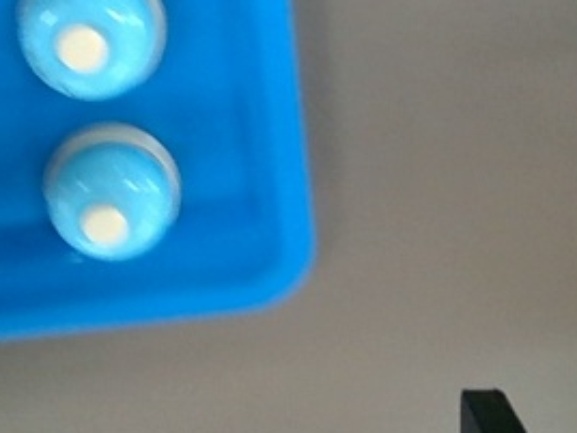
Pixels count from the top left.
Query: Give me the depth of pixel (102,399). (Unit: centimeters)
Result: I'd estimate 48.8 cm.
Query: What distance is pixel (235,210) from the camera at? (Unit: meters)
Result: Depth: 0.428 m.
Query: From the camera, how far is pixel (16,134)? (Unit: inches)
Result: 15.9 in.
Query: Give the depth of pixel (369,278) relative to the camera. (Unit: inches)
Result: Roughly 18.0 in from the viewpoint.
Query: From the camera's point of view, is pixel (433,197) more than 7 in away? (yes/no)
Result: yes
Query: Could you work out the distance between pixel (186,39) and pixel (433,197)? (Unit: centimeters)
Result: Roughly 15.2 cm in a straight line.
